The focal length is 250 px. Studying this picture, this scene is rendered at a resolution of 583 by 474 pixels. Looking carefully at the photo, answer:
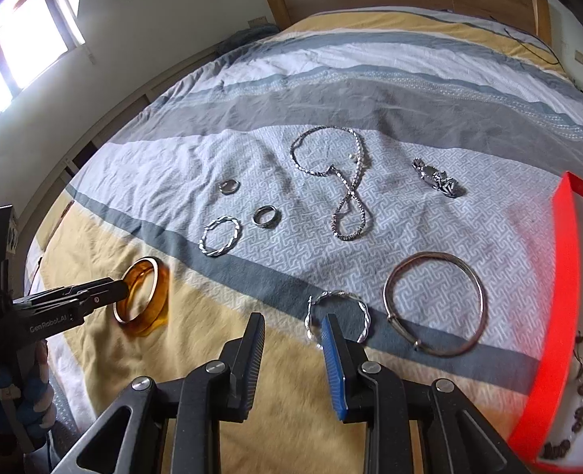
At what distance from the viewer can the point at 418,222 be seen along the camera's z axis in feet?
0.530

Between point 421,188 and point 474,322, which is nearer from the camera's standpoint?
point 474,322

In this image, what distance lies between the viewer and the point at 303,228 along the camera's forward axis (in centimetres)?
18.3

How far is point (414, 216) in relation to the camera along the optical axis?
165 millimetres

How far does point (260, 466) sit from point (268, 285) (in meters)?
0.116

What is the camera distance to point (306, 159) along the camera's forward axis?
23.5cm

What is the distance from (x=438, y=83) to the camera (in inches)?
11.51

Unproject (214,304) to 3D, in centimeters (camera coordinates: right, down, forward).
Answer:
(-5.4, 4.7, 16.4)

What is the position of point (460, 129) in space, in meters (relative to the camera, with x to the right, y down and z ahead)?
(0.185, -0.124, 0.209)

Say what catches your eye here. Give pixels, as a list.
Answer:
- chain necklace (342, 184)
- red-rimmed white tray (555, 304)
- twisted silver bracelet (337, 314)
- plain silver bangle (435, 302)

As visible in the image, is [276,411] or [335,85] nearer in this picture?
[276,411]

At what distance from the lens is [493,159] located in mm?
172

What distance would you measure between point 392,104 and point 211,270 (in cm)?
28.5

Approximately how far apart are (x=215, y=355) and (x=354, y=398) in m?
0.107

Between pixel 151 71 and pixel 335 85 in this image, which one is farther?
pixel 151 71

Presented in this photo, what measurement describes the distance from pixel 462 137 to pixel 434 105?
82 mm

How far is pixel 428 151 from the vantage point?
20.2 cm

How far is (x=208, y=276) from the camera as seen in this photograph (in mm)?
181
